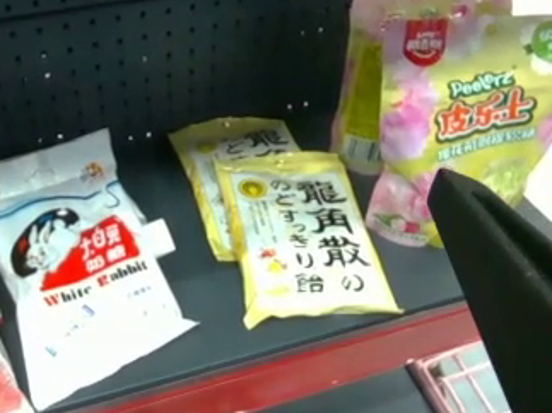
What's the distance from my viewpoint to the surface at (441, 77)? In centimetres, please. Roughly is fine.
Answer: Close to 48 centimetres.
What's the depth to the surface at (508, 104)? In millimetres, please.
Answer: Estimated at 499 millimetres.
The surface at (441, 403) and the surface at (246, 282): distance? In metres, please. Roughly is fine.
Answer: About 0.52 metres.
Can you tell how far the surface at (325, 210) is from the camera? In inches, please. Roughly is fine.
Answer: The surface at (325, 210) sits about 22 inches away.
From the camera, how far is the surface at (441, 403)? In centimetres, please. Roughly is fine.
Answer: 88 centimetres from the camera.
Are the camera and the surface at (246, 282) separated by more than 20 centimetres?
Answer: yes
